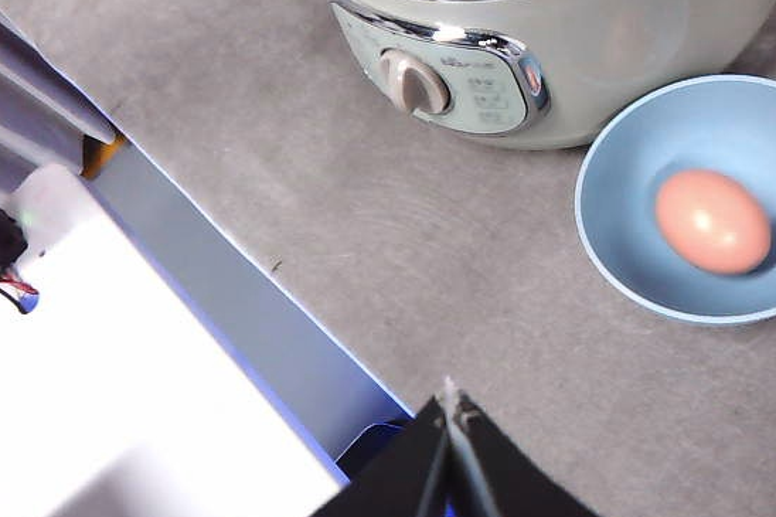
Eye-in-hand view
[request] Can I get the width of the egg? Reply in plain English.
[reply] Best guess: 6 centimetres.
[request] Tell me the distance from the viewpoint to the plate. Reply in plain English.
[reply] It's 33 centimetres away.
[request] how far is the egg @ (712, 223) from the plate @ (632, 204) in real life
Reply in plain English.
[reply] approx 5 centimetres
